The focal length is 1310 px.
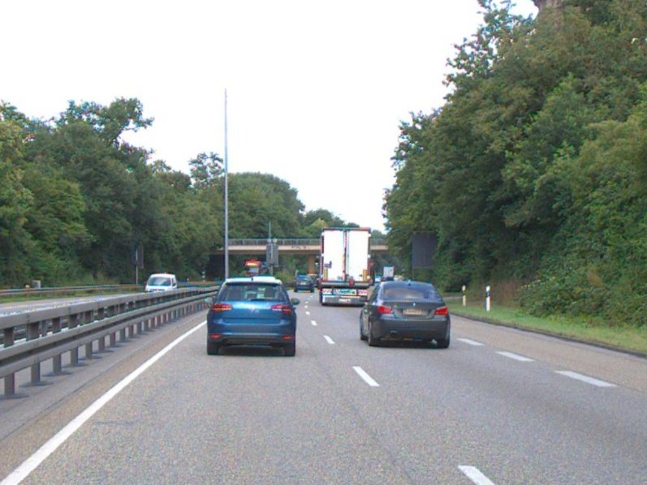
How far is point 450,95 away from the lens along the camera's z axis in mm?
67222

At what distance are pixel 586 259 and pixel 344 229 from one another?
20341 millimetres

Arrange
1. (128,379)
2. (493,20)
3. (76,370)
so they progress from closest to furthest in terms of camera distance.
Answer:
(128,379)
(76,370)
(493,20)

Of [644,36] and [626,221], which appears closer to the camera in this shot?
[626,221]

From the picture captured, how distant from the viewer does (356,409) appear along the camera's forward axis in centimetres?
1522

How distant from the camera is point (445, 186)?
64830mm

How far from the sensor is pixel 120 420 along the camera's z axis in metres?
13.6

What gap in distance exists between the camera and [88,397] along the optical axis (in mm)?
16114

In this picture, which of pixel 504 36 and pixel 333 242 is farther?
pixel 333 242

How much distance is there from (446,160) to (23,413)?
167ft

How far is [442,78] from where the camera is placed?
219 feet

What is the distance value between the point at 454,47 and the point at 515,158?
12.2 m

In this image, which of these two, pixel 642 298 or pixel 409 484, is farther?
pixel 642 298

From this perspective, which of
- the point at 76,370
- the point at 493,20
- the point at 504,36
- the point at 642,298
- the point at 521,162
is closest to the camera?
the point at 76,370

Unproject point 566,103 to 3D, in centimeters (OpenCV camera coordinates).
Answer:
(1009, -550, 5529)

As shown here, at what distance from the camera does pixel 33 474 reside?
9955mm

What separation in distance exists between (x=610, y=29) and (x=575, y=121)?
6.98m

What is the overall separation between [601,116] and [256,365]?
1400 inches

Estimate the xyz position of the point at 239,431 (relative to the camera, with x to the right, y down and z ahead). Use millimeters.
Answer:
(-826, 1774, 12824)

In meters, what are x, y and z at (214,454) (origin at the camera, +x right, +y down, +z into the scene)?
(-0.94, 1.74, 11.24)

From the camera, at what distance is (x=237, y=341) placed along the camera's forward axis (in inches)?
944

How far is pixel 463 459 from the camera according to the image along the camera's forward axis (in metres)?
11.3

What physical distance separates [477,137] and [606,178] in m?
13.4
